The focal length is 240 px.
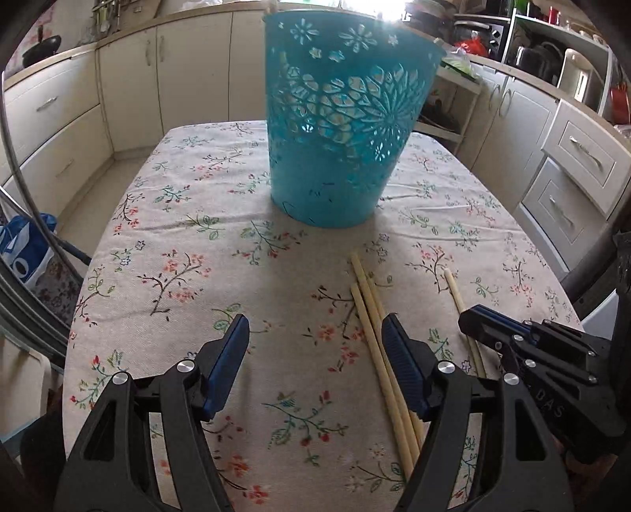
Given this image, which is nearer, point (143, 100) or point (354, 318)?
point (354, 318)

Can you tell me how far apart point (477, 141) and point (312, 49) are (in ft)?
3.721

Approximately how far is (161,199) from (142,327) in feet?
0.431

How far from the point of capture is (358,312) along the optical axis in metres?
0.151

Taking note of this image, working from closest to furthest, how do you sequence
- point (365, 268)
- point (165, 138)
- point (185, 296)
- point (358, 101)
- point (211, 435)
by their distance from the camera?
1. point (211, 435)
2. point (358, 101)
3. point (185, 296)
4. point (365, 268)
5. point (165, 138)

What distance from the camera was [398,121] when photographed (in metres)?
0.132

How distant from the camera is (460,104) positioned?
2.862ft

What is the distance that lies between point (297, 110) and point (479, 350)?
0.206m

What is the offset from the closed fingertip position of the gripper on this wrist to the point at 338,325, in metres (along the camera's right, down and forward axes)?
(0.016, 0.007, 0.013)

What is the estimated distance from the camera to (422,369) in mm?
75

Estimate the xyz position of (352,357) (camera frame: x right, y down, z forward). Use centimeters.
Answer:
(2.2, 5.8, 13.0)

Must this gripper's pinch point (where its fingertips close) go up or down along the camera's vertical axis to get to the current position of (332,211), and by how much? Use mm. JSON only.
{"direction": "up", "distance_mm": 69}

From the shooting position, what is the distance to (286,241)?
7.23 inches

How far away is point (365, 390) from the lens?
4.61 inches

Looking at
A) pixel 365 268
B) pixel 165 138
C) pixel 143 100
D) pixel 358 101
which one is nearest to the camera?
pixel 358 101

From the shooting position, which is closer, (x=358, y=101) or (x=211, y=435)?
(x=211, y=435)

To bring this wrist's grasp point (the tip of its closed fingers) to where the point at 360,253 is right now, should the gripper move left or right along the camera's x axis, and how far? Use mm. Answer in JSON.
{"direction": "right", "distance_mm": 36}

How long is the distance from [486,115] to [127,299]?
4.143 ft

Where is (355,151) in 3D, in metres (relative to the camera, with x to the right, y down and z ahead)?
(0.027, -0.067, 0.143)

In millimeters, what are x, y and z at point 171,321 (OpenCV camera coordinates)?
(-86, 40, 125)

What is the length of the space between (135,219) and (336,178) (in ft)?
0.583

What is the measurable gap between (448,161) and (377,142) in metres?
0.299

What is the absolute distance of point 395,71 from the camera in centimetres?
10.0

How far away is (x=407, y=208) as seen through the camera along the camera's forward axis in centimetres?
23.9

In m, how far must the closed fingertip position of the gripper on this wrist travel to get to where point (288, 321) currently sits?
0.018

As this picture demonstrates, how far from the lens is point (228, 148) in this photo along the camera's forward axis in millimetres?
276

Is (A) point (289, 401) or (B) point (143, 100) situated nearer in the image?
(A) point (289, 401)
